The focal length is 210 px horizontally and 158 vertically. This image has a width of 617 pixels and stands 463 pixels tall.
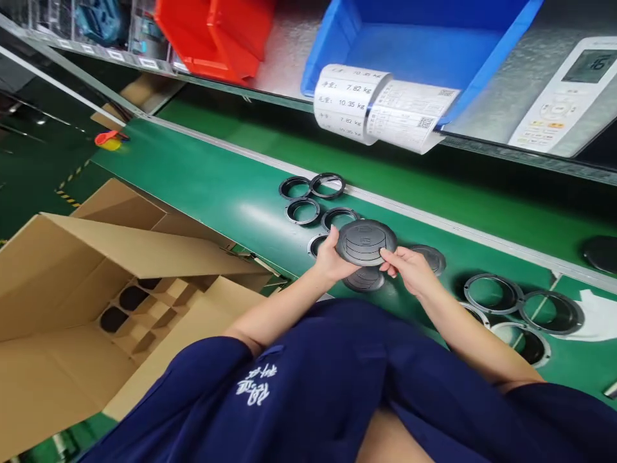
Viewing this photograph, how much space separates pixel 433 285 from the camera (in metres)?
0.329

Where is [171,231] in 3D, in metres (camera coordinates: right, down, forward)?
(-0.660, -0.004, 1.049)

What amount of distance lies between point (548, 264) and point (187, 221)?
133.3 centimetres

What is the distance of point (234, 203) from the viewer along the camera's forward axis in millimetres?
838

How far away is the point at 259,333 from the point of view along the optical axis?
13.27 inches

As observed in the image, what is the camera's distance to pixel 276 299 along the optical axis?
1.228ft

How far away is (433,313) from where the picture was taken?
13.16 inches

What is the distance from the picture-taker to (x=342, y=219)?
2.093 ft

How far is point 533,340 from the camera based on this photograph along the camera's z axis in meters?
0.444

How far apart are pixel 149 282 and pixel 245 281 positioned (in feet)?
1.285

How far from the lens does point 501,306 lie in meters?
0.475

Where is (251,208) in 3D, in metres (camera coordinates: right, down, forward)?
(-0.213, -0.120, 0.801)

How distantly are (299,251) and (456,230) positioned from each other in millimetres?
492

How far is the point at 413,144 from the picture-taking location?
0.281 meters

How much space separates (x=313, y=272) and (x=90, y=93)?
1533mm

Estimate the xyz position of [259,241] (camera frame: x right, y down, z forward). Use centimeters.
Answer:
(-17.3, 4.5, 74.9)

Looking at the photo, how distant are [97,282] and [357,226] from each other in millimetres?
1116
